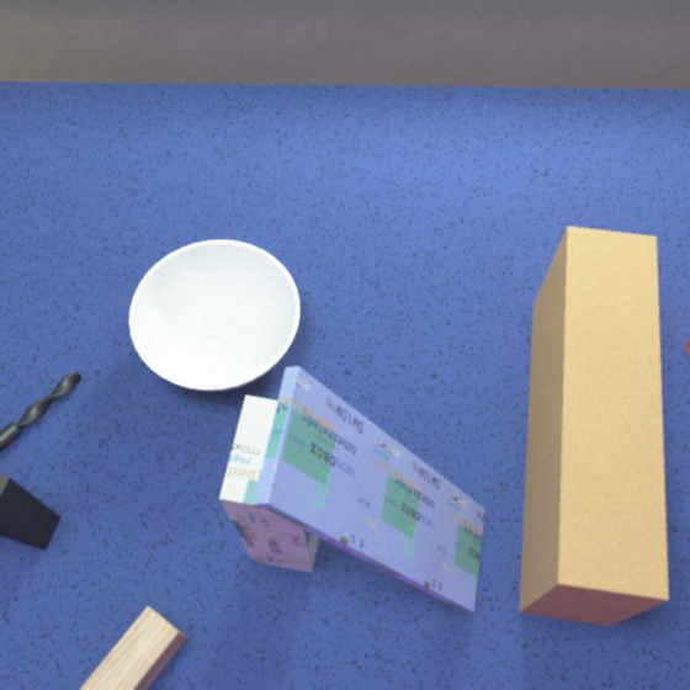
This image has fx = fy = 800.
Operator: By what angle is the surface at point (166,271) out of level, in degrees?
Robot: 70
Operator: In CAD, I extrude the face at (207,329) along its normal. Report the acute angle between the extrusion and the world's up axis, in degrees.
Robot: 0
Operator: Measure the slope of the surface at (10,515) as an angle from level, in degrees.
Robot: 90
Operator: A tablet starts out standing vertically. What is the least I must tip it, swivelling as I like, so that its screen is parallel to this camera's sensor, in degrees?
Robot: 64
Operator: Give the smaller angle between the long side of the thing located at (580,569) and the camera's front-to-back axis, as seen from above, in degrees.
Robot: 8
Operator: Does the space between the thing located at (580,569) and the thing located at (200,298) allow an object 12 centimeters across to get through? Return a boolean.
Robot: True
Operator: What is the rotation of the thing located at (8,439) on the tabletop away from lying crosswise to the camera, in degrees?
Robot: 48
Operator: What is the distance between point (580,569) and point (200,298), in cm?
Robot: 37
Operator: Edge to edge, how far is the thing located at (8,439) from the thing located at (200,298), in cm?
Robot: 6
